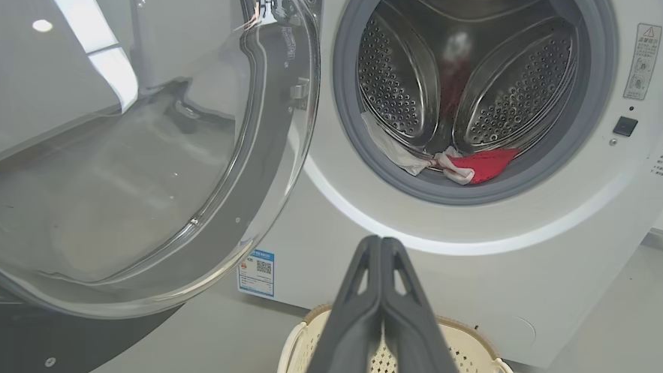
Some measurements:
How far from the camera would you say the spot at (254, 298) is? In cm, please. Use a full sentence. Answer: The picture puts the spot at (254, 298) at a depth of 64.0 centimeters.
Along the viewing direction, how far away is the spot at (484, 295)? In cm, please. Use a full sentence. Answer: The spot at (484, 295) lies at roughly 48.3 centimeters from the camera.
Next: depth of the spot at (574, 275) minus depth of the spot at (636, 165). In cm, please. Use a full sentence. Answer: Behind the spot at (636, 165), at a greater camera distance, sits the spot at (574, 275), by 7.8 centimeters.
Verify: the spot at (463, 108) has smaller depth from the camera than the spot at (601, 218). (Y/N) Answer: N
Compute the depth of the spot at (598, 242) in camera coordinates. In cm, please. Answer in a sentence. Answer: The camera's distance to the spot at (598, 242) comes out to 40.8 centimeters.
